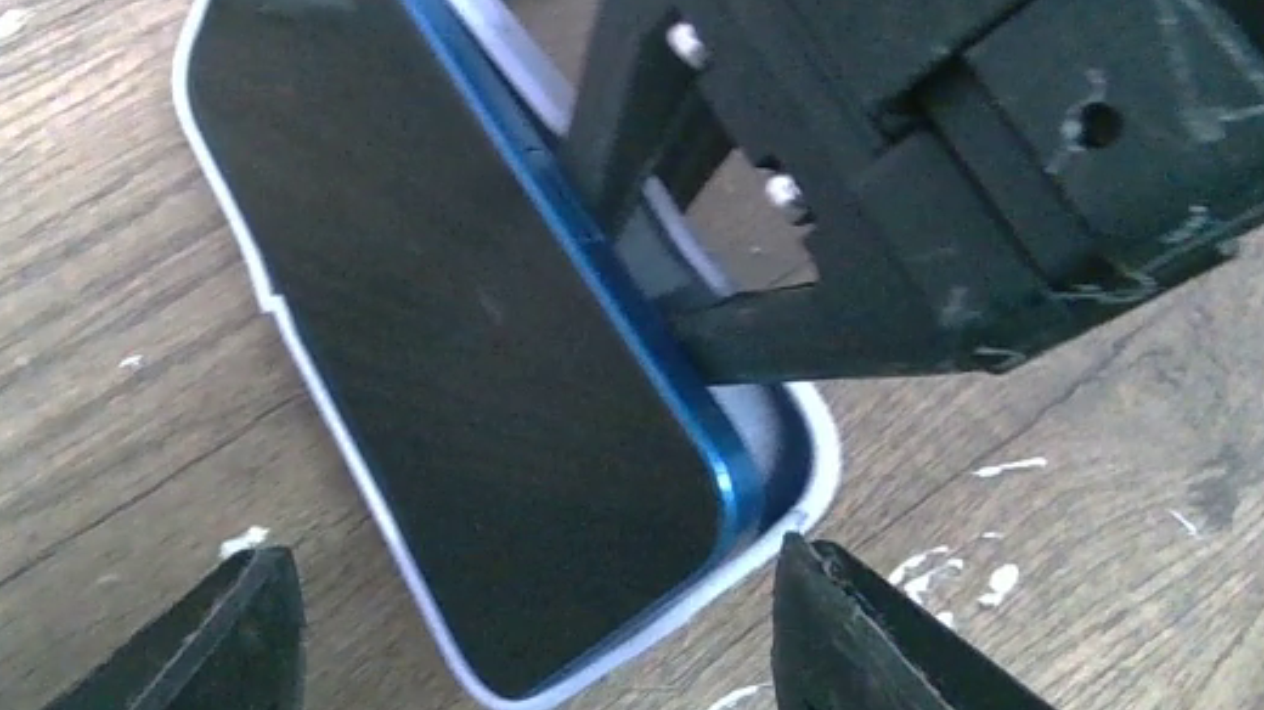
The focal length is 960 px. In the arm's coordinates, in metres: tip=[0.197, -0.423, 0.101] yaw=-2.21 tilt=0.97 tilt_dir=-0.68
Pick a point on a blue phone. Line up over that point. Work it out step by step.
Blue phone: at (553, 468)
Spot straight below the gripper: (518, 672)
Offset right in the image ≈ 0.004 m
Offset up in the image ≈ 0.024 m
Image right, in the arm's axes = (cos(yaw), sin(yaw)) = (cos(-2.21), sin(-2.21)) = (-0.597, -0.803)
Image up, in the arm's axes = (-sin(yaw), cos(yaw)) = (0.803, -0.597)
Move = offset right × image right + offset up × image up = 0.004 × (-0.597, -0.803) + 0.024 × (0.803, -0.597) = (0.017, -0.018) m
Goal = tip + move = (0.197, -0.423) + (0.017, -0.018) = (0.214, -0.441) m
Distance to move = √(0.017² + (-0.018)²) = 0.025 m
Lined up already (within 0.02 m)? 0.025 ≥ 0.02, so no
